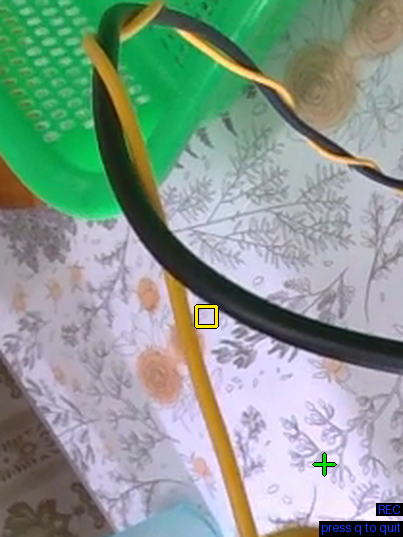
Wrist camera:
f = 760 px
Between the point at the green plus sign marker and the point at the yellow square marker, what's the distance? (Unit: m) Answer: The point at the green plus sign marker and the point at the yellow square marker are 0.112 metres apart.
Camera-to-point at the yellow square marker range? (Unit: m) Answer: The distance from the camera to the point at the yellow square marker is 0.454 metres.
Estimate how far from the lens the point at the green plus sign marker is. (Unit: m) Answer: Relative to the camera, the point at the green plus sign marker sits at a depth of 0.423 metres.
